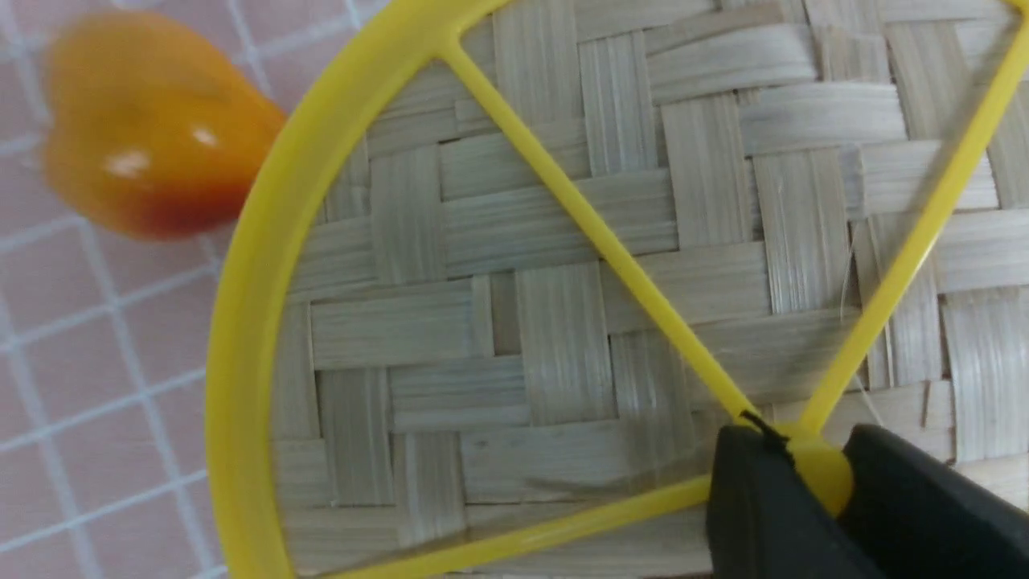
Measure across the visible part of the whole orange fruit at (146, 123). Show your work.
True size: about 8.0 cm
Opposite edges: (97, 224), (192, 31)
Apparent size = sqrt((192 - 97)^2 + (224 - 31)^2) = 215 px
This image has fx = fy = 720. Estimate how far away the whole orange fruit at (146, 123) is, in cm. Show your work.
Depth = focal length * true size / apparent size = 720 * 8.0 / 215 = 26.8 cm
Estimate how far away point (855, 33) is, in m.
0.132
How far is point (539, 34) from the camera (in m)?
0.141
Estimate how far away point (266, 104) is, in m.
0.289
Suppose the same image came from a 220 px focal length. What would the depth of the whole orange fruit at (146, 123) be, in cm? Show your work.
Depth = focal length * true size / apparent size = 220 * 8.0 / 215 = 8.2 cm
